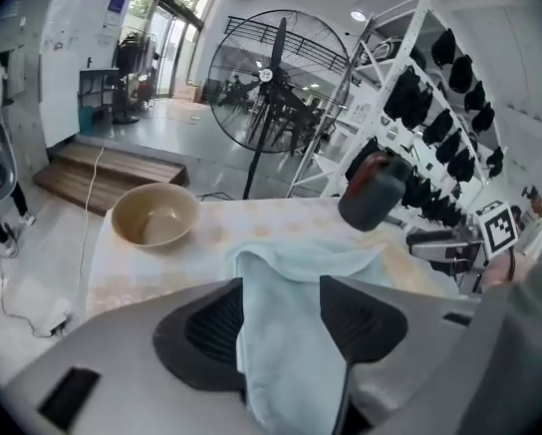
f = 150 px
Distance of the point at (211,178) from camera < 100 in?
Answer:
Yes
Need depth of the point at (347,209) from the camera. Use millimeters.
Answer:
Approximately 379 mm
